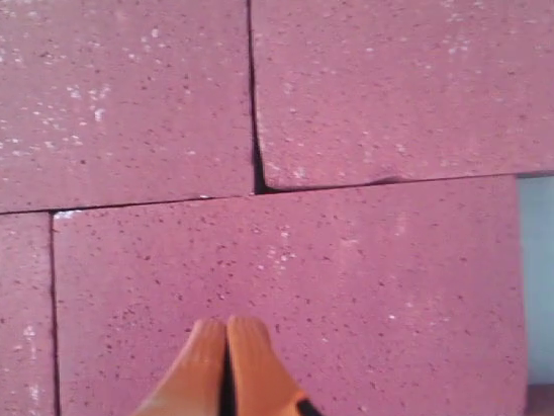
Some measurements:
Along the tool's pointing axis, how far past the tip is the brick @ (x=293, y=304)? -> Around 123 mm.
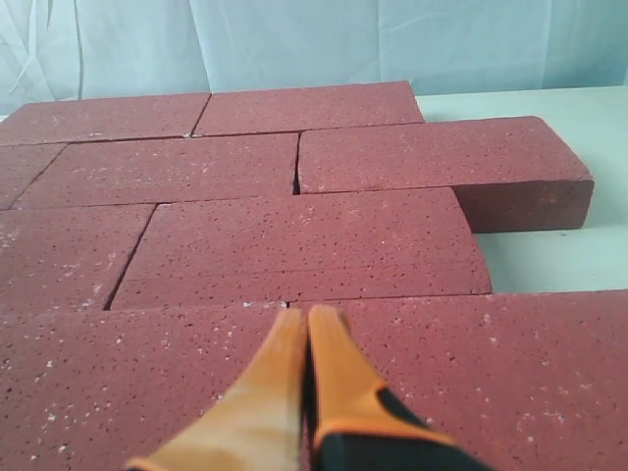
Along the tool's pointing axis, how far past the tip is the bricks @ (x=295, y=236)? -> Around 217 mm.
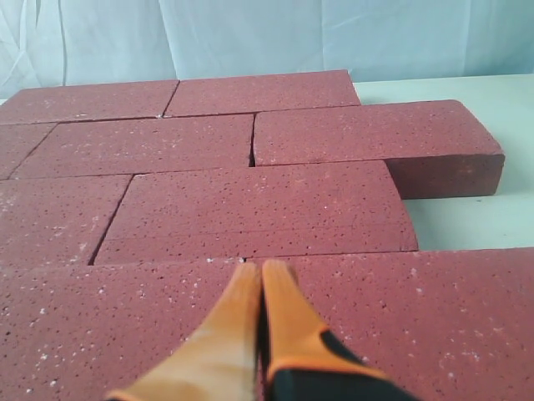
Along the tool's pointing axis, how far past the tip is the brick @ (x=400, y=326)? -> Around 96 mm.
